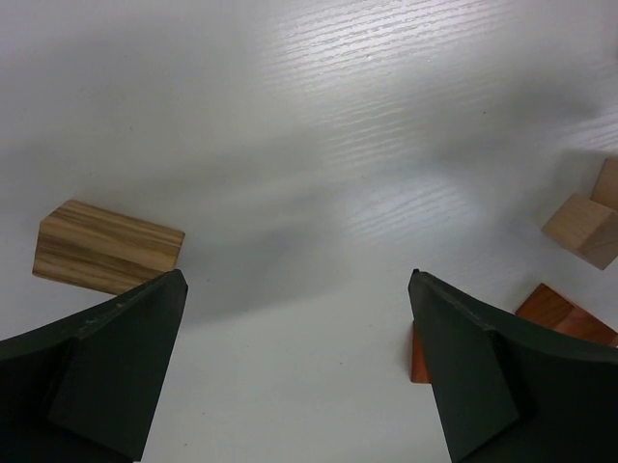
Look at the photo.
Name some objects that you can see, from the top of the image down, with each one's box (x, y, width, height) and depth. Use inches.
- light brown wooden block: [543, 194, 75, 75]; 8.6 in
- light brown wooden block: [33, 201, 151, 93]; 6.7 in
- light brown wooden block: [516, 285, 102, 62]; 10.0 in

